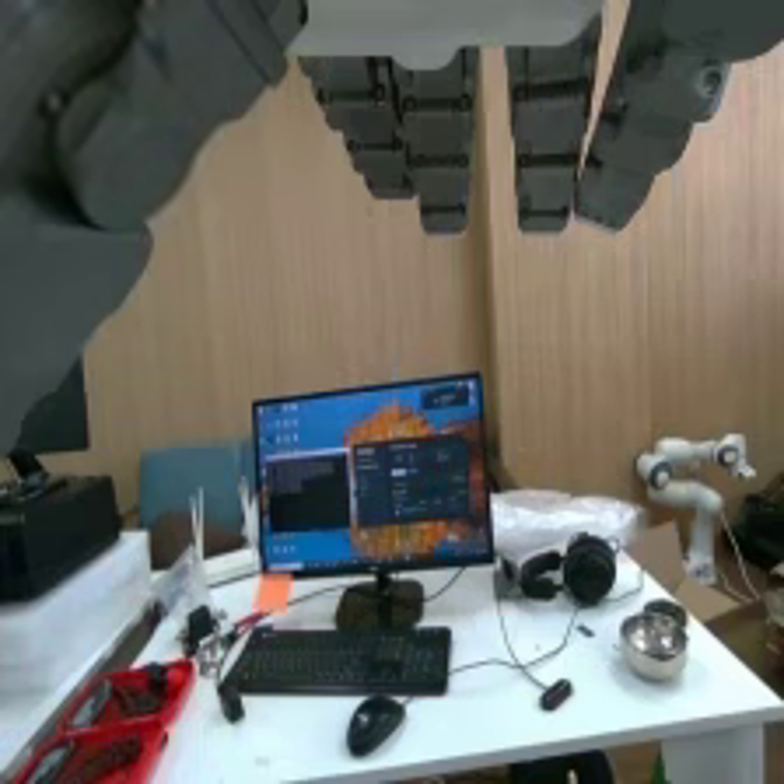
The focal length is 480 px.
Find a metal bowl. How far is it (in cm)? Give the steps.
Pixel: (656, 645)
Opposite edges: (624, 647), (687, 647)
Span in the image = 687 − 624 = 63 px
Physical span ≈ 10.7 cm
Distance = focal length × physical span ÷ span in the image = 480 × 10.7 ÷ 63 = 81.5 cm
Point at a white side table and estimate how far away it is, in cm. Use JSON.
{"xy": [516, 733], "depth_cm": 76.4}
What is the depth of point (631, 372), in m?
2.667
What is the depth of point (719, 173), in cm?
271.5
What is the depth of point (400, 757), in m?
0.750
